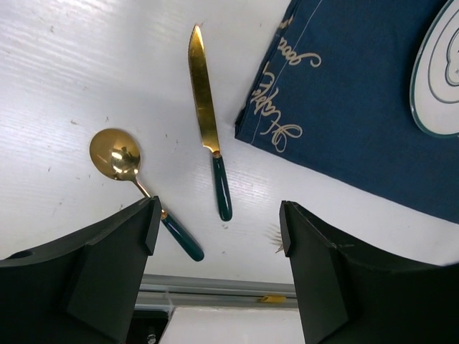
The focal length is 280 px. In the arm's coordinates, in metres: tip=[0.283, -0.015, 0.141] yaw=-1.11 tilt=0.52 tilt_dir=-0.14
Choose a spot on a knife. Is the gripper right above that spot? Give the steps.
Knife: pixel (196, 54)
Going straight down, the gripper lands at: (179, 131)
Gap right in the picture ≈ 0.018 m
Gap up in the picture ≈ 0.067 m
Picture right, in the arm's axes = (cos(yaw), sin(yaw)) = (cos(-1.11), sin(-1.11)) = (0.445, -0.896)
Picture up, in the arm's axes = (-sin(yaw), cos(yaw)) = (0.896, 0.445)
Move = gap right * picture right + gap up * picture up = 0.018 * (0.445, -0.896) + 0.067 * (0.896, 0.445) = (0.068, 0.014) m
Target = tip + move = (0.283, -0.015) + (0.068, 0.014) = (0.351, -0.001) m
Distance to move = sqrt(0.068^2 + 0.014^2) = 0.069 m
Lined up (within 0.02 m)? 0.069 >= 0.02, so no
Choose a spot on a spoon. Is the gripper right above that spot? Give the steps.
Spoon: pixel (113, 150)
Going straight down, the gripper lands at: (179, 131)
Gap right in the picture ≈ -0.060 m
Gap up in the picture ≈ -0.010 m
Picture right, in the arm's axes = (cos(yaw), sin(yaw)) = (cos(-1.11), sin(-1.11)) = (0.445, -0.896)
Picture up, in the arm's axes = (-sin(yaw), cos(yaw)) = (0.896, 0.445)
Move = gap right * picture right + gap up * picture up = -0.060 * (0.445, -0.896) + (-0.010) * (0.896, 0.445) = (-0.036, 0.049) m
Target = tip + move = (0.283, -0.015) + (-0.036, 0.049) = (0.247, 0.034) m
Distance to move = sqrt((-0.036)^2 + 0.049^2) = 0.061 m
Lined up (within 0.02 m)? 0.061 >= 0.02, so no
